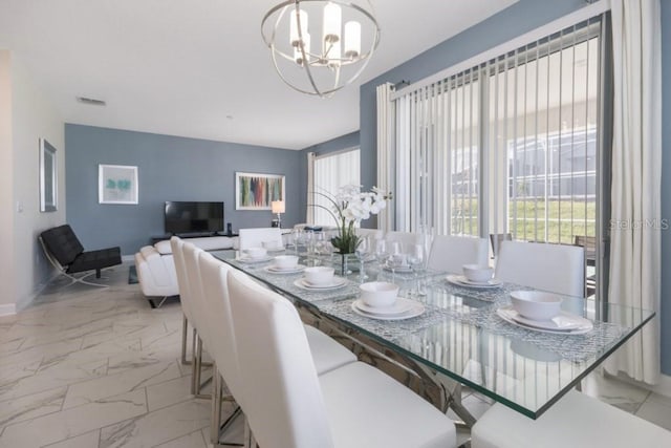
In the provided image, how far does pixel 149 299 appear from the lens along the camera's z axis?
3.62 m

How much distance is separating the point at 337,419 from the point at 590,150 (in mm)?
2318

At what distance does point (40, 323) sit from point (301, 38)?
3.48 meters

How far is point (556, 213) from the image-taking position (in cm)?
233

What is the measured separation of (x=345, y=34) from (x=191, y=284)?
1.62 metres

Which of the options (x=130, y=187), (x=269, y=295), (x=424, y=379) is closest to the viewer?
(x=269, y=295)

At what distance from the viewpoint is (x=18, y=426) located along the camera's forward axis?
163cm

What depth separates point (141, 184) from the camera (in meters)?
6.48

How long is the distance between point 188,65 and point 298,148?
4664mm

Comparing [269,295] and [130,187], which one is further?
[130,187]

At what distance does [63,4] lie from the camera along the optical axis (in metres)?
2.51

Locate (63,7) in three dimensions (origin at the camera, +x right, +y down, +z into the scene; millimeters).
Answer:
(-2116, -1680, 2539)

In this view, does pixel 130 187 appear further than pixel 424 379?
Yes

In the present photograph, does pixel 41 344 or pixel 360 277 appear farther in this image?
pixel 41 344

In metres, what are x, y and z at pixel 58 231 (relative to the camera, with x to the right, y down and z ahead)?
(-3.72, 0.10, 4.38)

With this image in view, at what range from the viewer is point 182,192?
6898mm

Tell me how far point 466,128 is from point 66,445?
3357mm

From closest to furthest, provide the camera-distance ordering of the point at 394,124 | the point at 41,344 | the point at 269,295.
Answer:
1. the point at 269,295
2. the point at 41,344
3. the point at 394,124

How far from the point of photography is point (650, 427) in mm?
892

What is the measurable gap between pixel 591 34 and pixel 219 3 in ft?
8.65

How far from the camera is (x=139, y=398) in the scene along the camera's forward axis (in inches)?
73.9

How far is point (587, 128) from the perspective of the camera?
7.09 ft

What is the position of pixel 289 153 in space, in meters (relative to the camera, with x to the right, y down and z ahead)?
(-1.15, -1.78, 8.27)
